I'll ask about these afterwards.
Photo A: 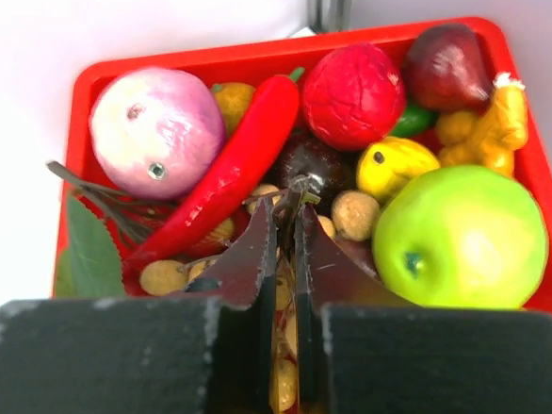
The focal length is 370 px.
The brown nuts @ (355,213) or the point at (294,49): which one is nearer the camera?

the brown nuts @ (355,213)

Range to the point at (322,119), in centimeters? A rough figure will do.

22 centimeters

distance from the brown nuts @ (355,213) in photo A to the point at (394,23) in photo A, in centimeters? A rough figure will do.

16 centimeters

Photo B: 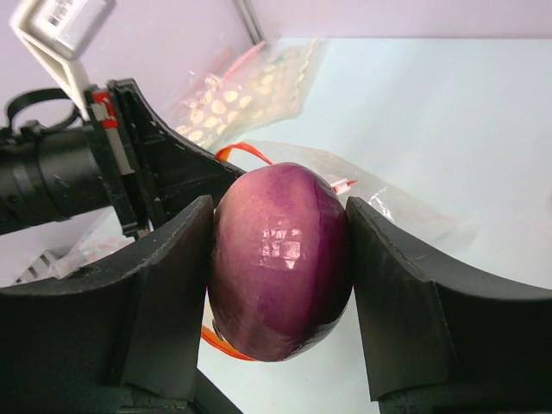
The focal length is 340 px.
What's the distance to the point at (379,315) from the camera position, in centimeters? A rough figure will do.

10 centimeters

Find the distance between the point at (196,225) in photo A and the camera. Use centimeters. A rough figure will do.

21 centimeters

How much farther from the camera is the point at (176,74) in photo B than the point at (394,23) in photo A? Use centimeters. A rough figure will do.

50 centimeters

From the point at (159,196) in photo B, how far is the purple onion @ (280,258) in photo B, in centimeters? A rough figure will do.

15 centimeters

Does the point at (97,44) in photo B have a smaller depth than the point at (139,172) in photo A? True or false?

false

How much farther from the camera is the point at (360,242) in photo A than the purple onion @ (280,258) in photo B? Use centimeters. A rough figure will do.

10 centimeters

